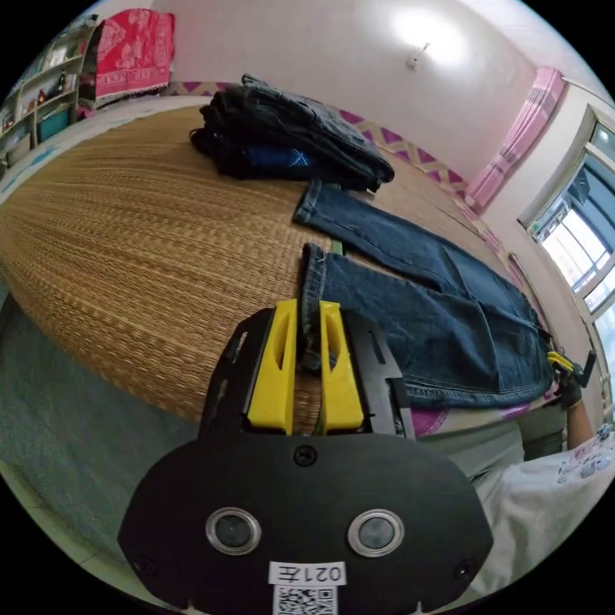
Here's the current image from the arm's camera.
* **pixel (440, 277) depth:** 38 cm
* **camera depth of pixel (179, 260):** 20 cm
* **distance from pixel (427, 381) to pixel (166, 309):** 31 cm
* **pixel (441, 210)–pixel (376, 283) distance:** 87 cm
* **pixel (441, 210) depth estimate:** 79 cm
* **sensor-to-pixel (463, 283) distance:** 42 cm
